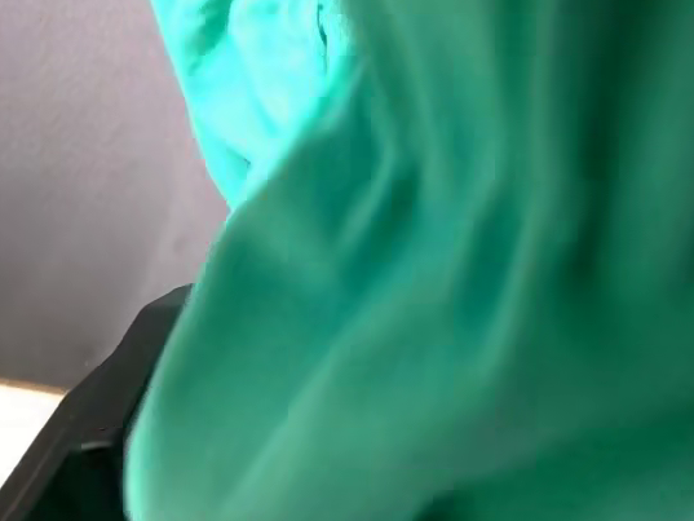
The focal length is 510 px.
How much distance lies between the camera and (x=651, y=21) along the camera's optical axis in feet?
0.133

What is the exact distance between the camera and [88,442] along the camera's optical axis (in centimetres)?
6.5

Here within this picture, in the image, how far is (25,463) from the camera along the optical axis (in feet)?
0.216

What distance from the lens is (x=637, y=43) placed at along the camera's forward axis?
4.1 cm

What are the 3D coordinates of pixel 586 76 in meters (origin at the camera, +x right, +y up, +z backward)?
(0.020, 0.016, -0.042)

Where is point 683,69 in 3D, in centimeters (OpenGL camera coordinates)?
(2.8, 1.6, -4.0)

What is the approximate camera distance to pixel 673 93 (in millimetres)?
41

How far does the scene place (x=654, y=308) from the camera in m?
0.064

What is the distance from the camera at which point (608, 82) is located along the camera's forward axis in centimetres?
4.3

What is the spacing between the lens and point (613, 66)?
4.2 cm

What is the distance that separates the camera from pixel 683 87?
0.040m

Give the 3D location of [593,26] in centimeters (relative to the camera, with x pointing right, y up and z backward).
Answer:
(2.1, 2.0, -4.2)
